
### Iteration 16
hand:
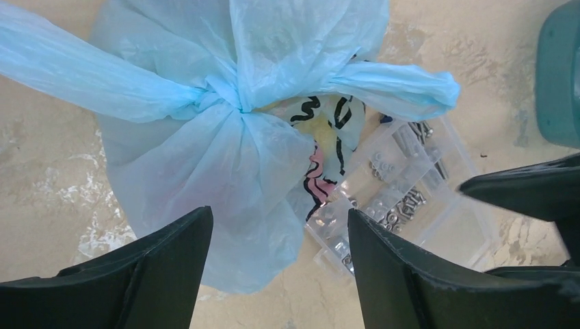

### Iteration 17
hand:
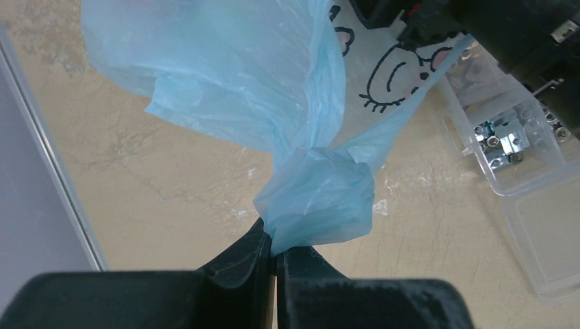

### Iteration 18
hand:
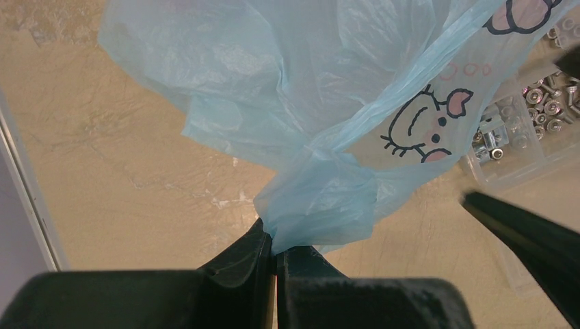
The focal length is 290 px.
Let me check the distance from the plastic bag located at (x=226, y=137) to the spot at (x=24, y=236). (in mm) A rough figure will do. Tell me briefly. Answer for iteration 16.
Roughly 215mm.
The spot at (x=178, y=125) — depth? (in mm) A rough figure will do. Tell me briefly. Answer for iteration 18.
It's about 282mm away.
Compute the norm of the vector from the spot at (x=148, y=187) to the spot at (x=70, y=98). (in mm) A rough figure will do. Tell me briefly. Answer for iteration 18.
About 113mm, straight-line.
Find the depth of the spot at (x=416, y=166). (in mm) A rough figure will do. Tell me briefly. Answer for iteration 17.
The camera is 273mm from the spot at (x=416, y=166).
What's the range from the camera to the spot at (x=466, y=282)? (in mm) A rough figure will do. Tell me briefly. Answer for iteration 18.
Approximately 302mm.
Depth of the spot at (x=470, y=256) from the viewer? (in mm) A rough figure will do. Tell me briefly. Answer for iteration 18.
Its depth is about 295mm.
